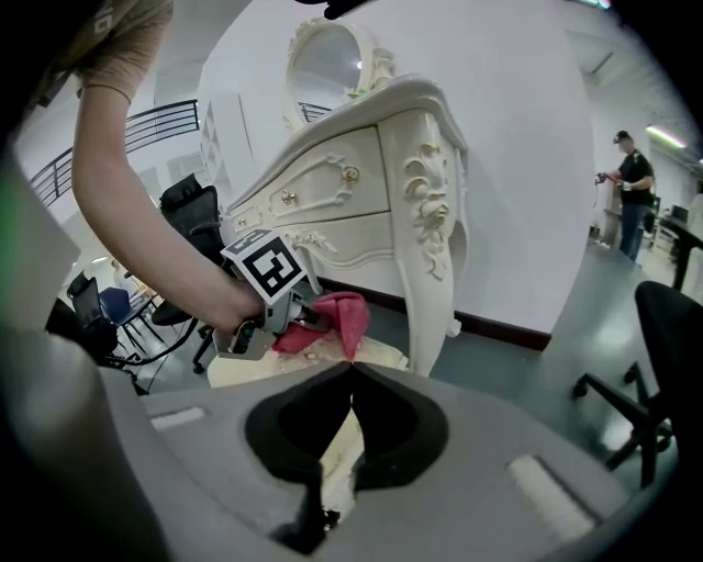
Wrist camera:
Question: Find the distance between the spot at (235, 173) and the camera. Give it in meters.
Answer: ~1.069 meters

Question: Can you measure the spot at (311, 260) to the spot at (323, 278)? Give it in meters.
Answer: ~0.189 meters

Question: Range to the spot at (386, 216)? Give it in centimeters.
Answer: ~23.6 centimeters

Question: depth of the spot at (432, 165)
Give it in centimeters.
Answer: ~15.7 centimeters

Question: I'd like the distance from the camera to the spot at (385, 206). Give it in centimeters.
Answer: ~23.0 centimeters

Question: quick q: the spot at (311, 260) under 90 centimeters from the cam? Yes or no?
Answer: no

